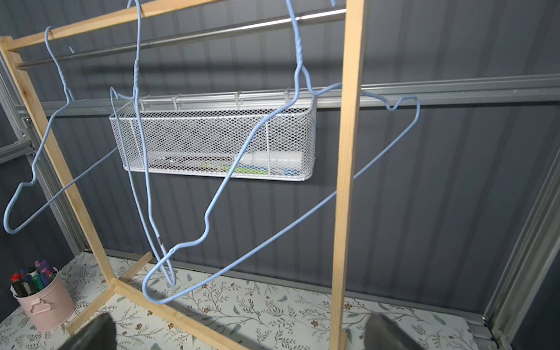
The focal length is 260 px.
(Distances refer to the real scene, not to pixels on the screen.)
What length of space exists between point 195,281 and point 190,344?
6.86 inches

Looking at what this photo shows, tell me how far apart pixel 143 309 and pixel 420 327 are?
651 mm

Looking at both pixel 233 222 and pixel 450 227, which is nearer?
pixel 450 227

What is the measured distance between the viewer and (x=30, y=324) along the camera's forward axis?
1.837 ft

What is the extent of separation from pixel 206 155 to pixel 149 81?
0.766 feet

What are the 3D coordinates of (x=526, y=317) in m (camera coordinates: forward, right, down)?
(0.573, 0.476, 0.263)

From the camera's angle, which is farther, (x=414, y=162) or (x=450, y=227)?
(x=450, y=227)

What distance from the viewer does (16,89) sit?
0.61m

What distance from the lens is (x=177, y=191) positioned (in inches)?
26.22

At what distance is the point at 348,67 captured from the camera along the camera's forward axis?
21.0 cm

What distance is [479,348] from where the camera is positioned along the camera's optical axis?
56.4 cm

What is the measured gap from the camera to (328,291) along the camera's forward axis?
0.67 m

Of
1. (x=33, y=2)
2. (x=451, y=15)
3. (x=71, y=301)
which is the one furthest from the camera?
(x=71, y=301)

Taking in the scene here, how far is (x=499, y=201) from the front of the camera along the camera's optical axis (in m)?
0.53

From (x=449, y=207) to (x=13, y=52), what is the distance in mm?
865

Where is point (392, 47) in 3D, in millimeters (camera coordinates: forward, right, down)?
(449, 176, -190)

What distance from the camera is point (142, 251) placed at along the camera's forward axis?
802 mm

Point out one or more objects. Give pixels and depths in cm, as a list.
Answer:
- wooden rack (348, 156): 23.9 cm
